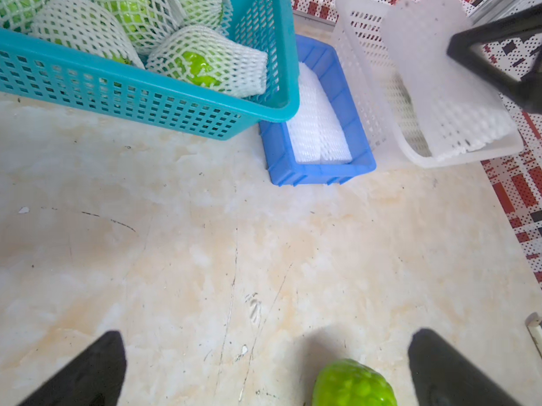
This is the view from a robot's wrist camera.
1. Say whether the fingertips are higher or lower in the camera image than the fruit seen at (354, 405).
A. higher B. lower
A.
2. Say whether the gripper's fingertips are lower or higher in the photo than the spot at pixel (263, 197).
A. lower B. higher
A.
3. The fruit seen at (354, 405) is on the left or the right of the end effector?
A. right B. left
A.
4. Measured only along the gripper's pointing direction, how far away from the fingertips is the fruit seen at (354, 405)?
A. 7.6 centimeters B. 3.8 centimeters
A.
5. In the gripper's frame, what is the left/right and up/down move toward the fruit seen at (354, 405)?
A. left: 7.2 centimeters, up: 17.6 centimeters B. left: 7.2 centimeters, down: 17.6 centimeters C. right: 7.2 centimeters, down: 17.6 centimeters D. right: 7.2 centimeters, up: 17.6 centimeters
C.
